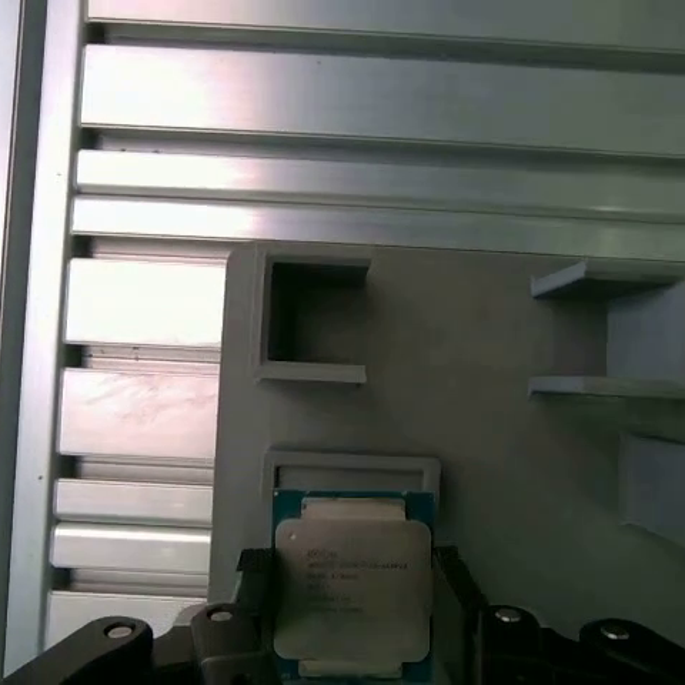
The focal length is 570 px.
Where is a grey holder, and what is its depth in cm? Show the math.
Pixel: (645, 307)
Opposite edges: (610, 394), (615, 270)
Size in pixels = sqrt((615 - 610)^2 + (394 - 270)^2) = 124 px
Actual size ≈ 3.6 cm
Distance = focal length * actual size / size in pixels = 570 * 3.6 / 124 = 16.5 cm
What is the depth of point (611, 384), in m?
0.160
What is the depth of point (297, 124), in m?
0.208
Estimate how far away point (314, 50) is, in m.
0.211
